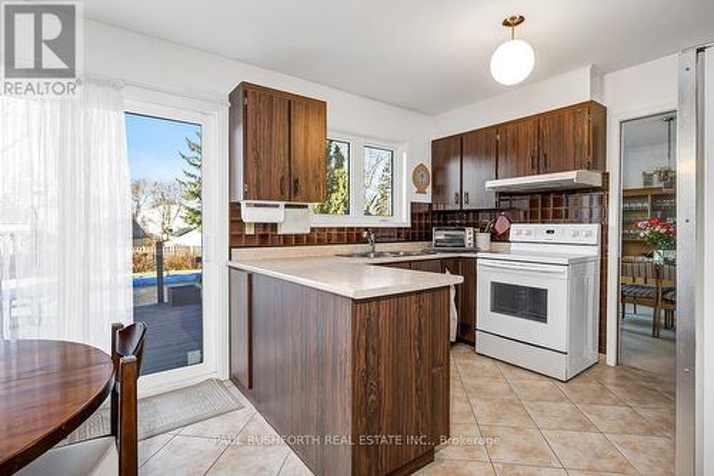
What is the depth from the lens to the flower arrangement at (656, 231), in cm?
299.6
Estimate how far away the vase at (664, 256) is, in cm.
300.8
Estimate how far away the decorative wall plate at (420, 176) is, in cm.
426.6
